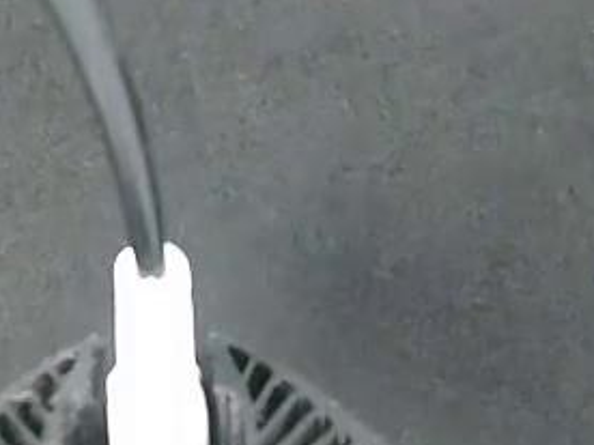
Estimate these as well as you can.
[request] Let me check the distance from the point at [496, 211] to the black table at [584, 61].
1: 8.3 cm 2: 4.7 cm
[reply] 2
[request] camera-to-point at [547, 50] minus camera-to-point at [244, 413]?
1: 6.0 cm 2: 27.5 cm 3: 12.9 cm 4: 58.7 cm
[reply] 3
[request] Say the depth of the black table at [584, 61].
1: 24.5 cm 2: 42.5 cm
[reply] 1
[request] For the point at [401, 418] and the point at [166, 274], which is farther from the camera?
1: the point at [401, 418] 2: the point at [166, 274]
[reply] 1
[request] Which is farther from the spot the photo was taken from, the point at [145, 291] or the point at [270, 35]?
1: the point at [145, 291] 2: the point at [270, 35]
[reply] 2
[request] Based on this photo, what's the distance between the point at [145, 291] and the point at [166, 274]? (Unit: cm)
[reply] 0.4 cm.
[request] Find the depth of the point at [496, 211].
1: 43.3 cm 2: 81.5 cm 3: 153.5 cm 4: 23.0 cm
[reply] 4
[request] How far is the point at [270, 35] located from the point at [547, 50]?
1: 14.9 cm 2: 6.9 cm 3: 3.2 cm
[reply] 2
